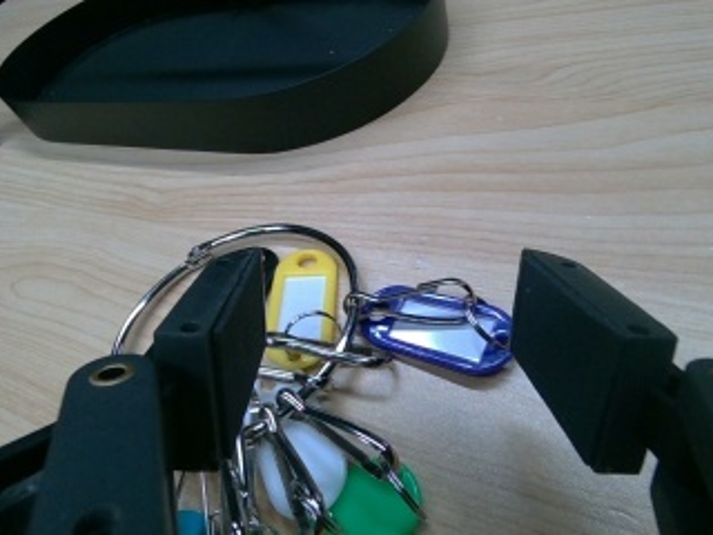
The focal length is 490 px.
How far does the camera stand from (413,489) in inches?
4.54

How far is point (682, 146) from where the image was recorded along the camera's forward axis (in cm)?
16.5

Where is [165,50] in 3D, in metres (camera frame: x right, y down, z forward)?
(-0.133, -0.152, 0.335)

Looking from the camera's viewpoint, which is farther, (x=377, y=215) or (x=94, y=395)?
(x=377, y=215)

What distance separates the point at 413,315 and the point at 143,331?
0.100m

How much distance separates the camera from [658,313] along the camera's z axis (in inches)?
5.19

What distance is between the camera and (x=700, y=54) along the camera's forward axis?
0.628ft

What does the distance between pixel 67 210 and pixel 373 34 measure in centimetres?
18.6

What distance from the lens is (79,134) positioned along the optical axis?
0.270m

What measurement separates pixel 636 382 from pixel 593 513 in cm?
5.4

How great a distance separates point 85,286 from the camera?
0.199 metres

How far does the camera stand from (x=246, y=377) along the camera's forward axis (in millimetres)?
86

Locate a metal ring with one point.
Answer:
[324, 335]

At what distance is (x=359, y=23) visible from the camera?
28.0 centimetres

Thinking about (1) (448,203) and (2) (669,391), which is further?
(1) (448,203)

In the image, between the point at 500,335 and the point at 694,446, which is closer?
the point at 694,446

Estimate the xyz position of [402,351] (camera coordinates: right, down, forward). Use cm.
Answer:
(1.3, 2.4, 13.9)

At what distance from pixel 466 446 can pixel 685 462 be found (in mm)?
64
